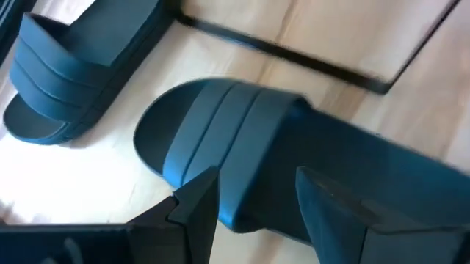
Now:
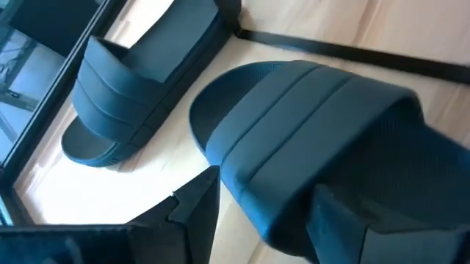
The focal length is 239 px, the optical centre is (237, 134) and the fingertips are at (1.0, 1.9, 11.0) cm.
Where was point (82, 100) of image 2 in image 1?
[24, 82]
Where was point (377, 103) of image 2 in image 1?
[280, 108]
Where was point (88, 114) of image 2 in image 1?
[32, 96]
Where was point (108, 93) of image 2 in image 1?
[53, 77]
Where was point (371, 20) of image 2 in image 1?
[292, 18]
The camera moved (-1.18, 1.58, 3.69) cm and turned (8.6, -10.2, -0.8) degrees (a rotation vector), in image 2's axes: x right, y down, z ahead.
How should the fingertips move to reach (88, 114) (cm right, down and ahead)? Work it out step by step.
In image 1: (32, 96)
Lens distortion: small
Without the rotation = (32, 96) rotated by (-8.6, 10.2, 0.8) degrees = (99, 132)
Parallax in y = 132 − 114 = 18 px
Pixels from centre = 132 − 134 = -2 px
Depth = (focal length × move down − pixels from centre × move ahead) / parallax = (239 × 1.58 − (-2) × 3.69) / 18 = (377.62 − (-7.38)) / 18 = 385 / 18 = 21.4 cm
Right of the camera ≈ -13.5 cm
Down from the camera ≈ -1.9 cm
From the fingertips = (right, down, depth) − fingertips = (-13.5, -1.9, 21.4) − (1.0, 1.9, 11.0) = (-14.5, -3.8, 10.4) cm
Between the fingers? no
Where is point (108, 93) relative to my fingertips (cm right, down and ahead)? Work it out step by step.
In image 1: (53, 77)
Lens distortion: small
Without the rotation = (53, 77) rotated by (-8.6, 10.2, 0.8) degrees = (117, 116)
Parallax in y = 116 − 93 = 23 px
Pixels from centre = 116 − 134 = -18 px
Depth = (focal length × move down − pixels from centre × move ahead) / parallax = (239 × 1.58 − (-18) × 3.69) / 23 = (377.62 − (-66.42)) / 23 = 444.04 / 23 = 19.3 cm
Right of the camera = (x − centre x) × depth / focal length = (108 − 237) × 19.3 / 239 = -10.4 cm
Down from the camera = (y − centre y) × depth / focal length = (93 − 134) × 19.3 / 239 = -3.3 cm
From the fingertips = (right, down, depth) − fingertips = (-10.4, -3.3, 19.3) − (1.0, 1.9, 11.0) = (-11.4, -5.2, 8.3) cm
Between the fingers? no
